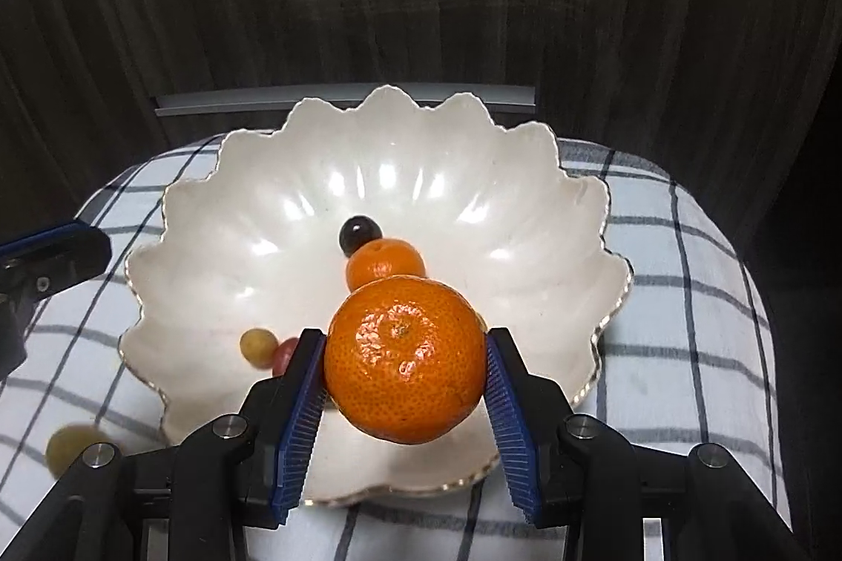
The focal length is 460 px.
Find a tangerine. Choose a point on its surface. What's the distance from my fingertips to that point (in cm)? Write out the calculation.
Where the fingertips would meet: at (408, 344), depth ≈ 12.9 cm
Tangerine: at (404, 348), depth ≈ 10.2 cm
Ahead = object depth − fingertip depth = 10.2 − 12.9 = -2.7 cm
Right of the fingertips ≈ -0.1 cm
Down from the fingertips ≈ -0.7 cm
Total distance = √(ahead² + right² + down²) = √((-2.7)² + (-0.1)² + (-0.7)²) = 2.8 cm
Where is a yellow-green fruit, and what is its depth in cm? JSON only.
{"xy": [260, 344], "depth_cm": 24.8}
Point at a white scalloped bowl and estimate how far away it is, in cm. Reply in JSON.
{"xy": [511, 231], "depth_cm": 29.8}
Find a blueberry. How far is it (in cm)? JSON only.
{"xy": [359, 231], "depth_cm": 29.5}
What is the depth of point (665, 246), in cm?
28.7
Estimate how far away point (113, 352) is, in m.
0.270
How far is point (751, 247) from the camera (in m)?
0.595
